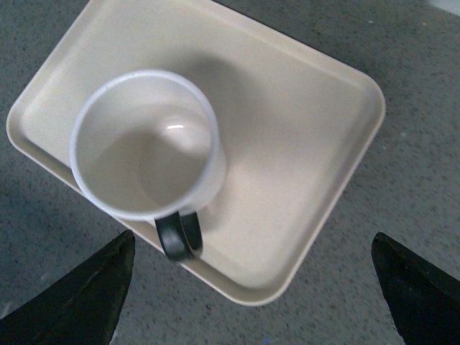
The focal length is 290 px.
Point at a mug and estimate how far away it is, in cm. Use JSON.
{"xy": [147, 157], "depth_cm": 25.6}
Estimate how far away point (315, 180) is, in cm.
24.0
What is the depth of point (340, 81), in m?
0.255
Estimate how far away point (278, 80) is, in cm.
26.1
